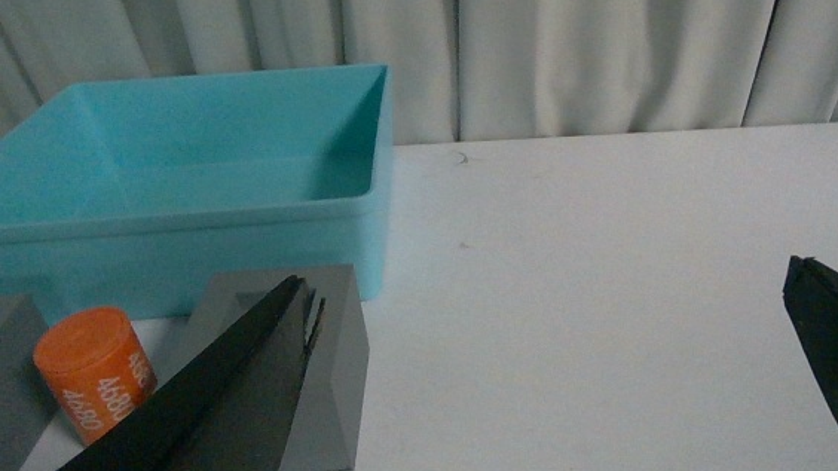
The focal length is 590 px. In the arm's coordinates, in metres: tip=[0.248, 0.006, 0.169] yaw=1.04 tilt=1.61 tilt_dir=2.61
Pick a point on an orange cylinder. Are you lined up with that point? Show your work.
Orange cylinder: at (94, 364)
Spot straight below the gripper: below the picture
Offset right in the picture ≈ -0.225 m
Offset up in the picture ≈ 0.153 m
Picture right, in the arm's axes = (cos(yaw), sin(yaw)) = (cos(1.04), sin(1.04)) = (0.506, 0.862)
Picture up, in the arm's axes = (-sin(yaw), cos(yaw)) = (-0.862, 0.506)
Move = offset right * picture right + offset up * picture up = -0.225 * (0.506, 0.862) + 0.153 * (-0.862, 0.506) = (-0.246, -0.117) m
New position = tip + move = (0.248, 0.006) + (-0.246, -0.117) = (0.002, -0.111) m
Length of the move = sqrt((-0.246)^2 + (-0.117)^2) = 0.272 m
Lined up (within 0.02 m)? 0.272 >= 0.02, so no
